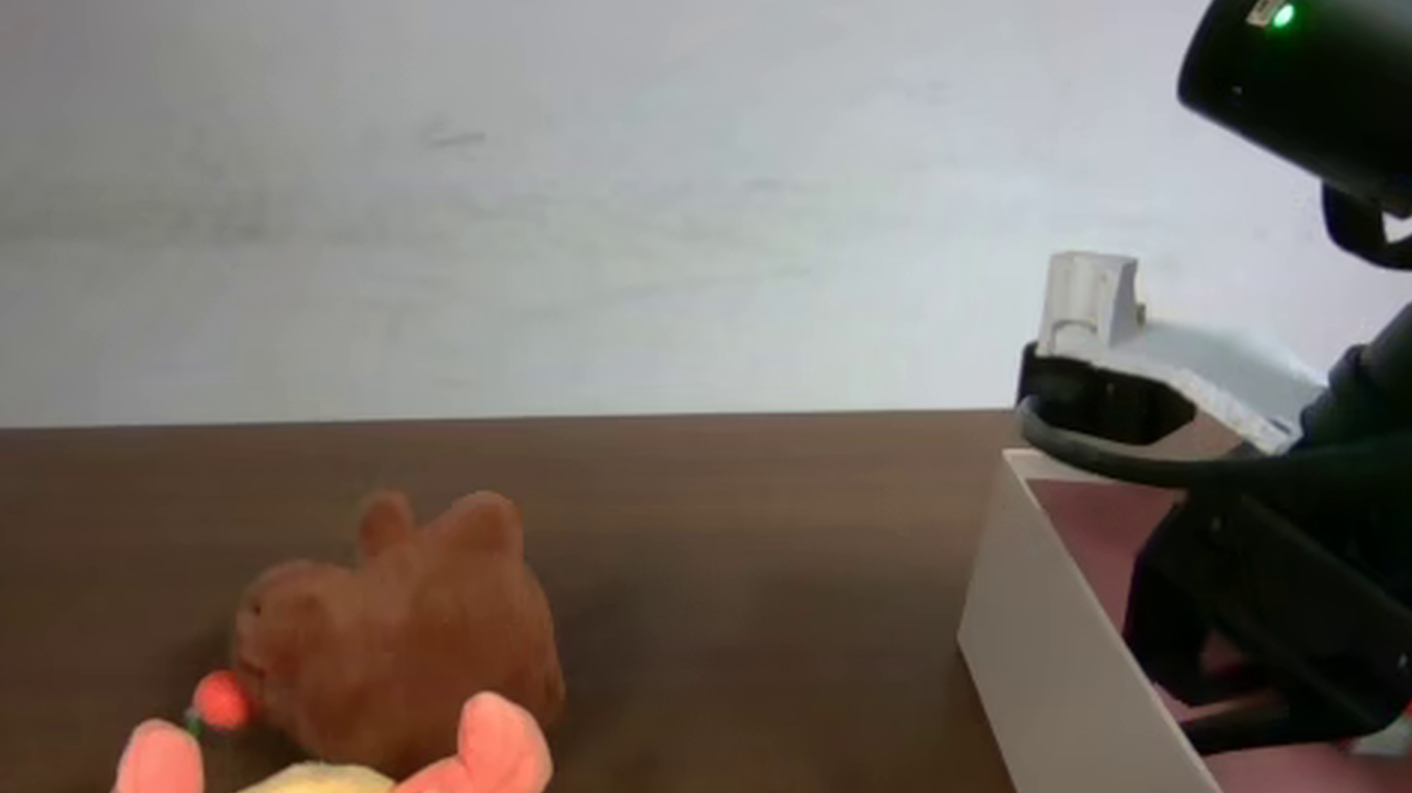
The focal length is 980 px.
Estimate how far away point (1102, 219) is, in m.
0.601
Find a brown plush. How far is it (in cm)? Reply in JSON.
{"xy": [384, 638], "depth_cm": 32.3}
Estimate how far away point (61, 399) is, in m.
0.590
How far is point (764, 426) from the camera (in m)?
0.620
